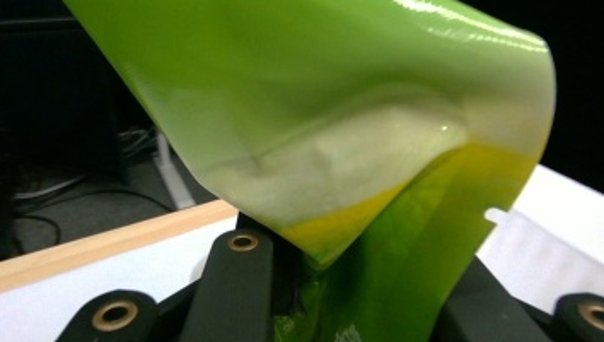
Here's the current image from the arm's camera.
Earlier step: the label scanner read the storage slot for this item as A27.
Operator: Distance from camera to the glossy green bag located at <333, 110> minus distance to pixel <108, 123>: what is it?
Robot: -116.5 cm
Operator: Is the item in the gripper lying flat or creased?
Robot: Creased and folded
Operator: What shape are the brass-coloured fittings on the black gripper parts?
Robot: Round rings
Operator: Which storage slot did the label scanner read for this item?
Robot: A27
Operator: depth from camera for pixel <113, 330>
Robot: 5.6 cm
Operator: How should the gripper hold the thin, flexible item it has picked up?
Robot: Firmly but gently, without tearing it
